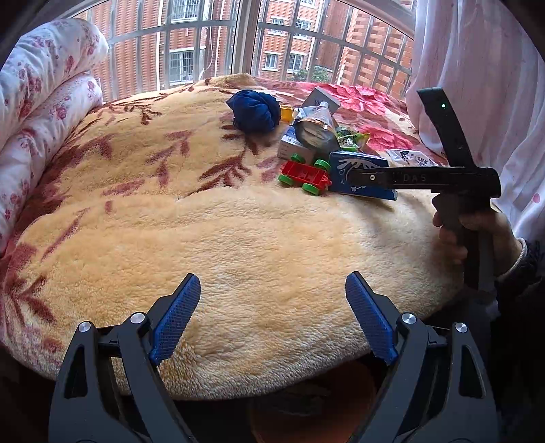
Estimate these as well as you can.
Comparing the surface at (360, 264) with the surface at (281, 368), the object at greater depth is the surface at (360, 264).
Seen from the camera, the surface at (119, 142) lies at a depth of 24.5 centimetres.
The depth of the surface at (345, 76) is 70.3 centimetres.
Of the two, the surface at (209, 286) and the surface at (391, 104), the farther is the surface at (391, 104).
